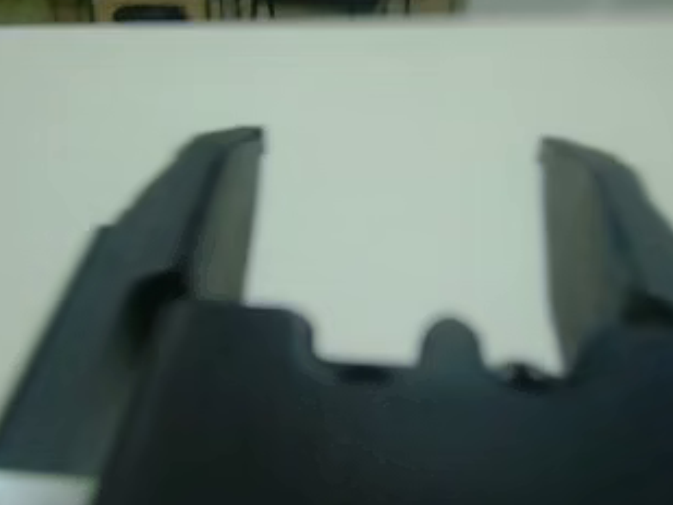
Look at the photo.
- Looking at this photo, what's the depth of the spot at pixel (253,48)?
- 55.3 centimeters
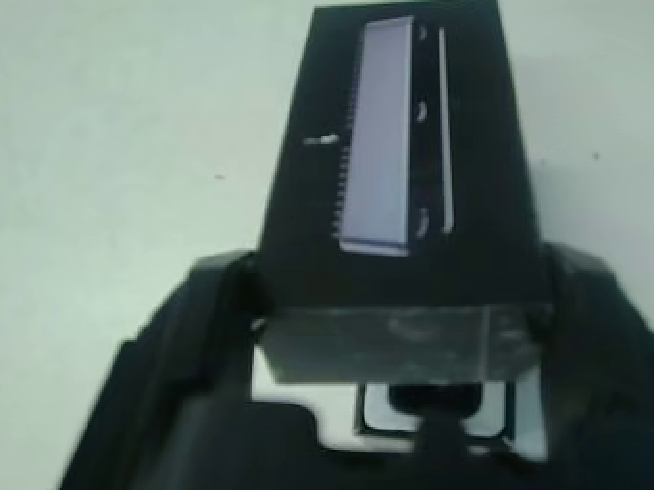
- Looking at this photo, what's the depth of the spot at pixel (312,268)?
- 10.8 centimeters
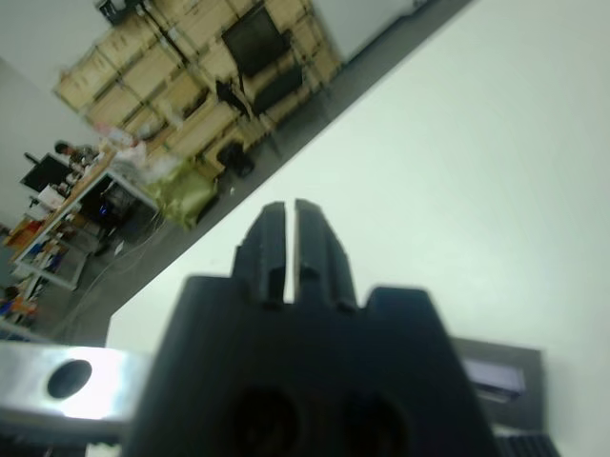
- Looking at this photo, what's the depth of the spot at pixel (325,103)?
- 247.1 centimeters
